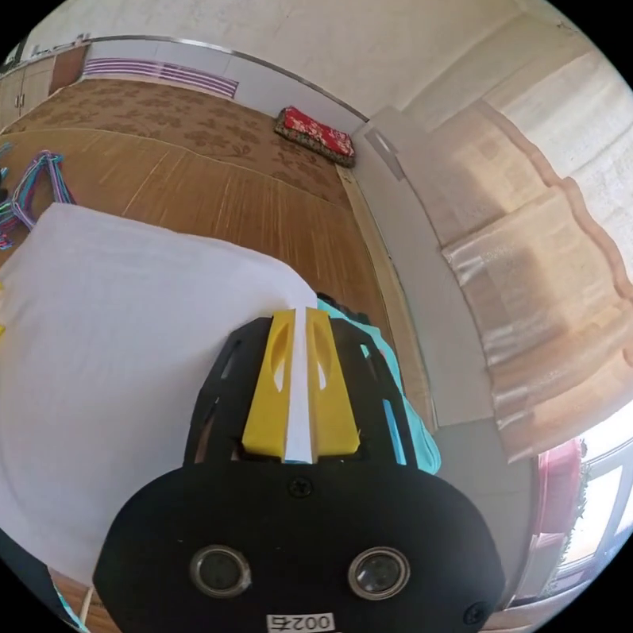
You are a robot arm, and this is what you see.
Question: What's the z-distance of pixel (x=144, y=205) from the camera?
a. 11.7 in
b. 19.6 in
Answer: b

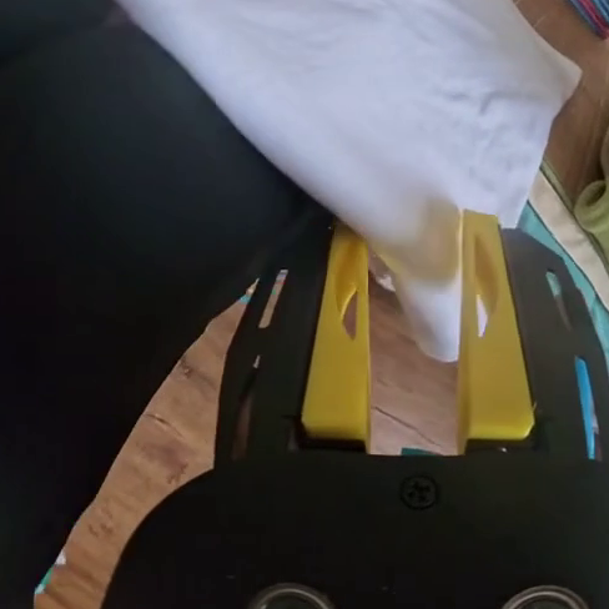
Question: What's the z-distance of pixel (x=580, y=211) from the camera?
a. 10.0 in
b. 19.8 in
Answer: a

